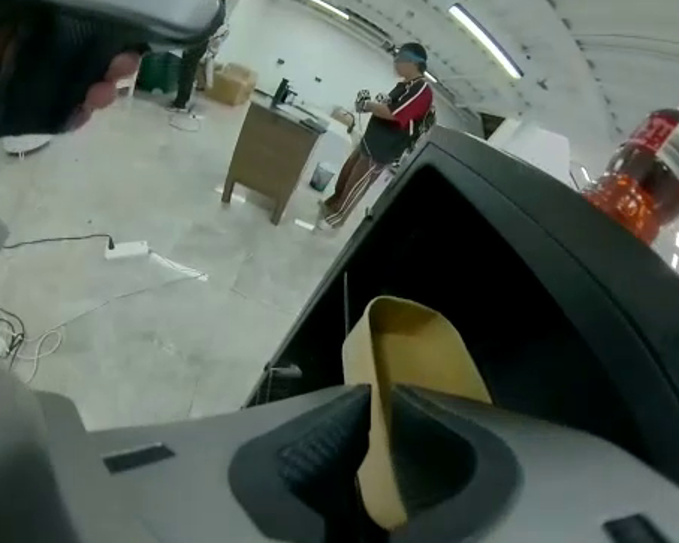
In the actual world, point (210, 136) is how far from point (184, 144)? -> Looks like 1.4 ft.
In the actual world, point (388, 139) is how far from point (316, 181)? -> Looks like 3.6 ft.
In the actual world, point (169, 246) is how far from point (470, 80)? -> Looks like 17.7 ft.
Identify whichever of point (184, 144) and point (169, 246) lies farther from the camera. -> My answer is point (184, 144).
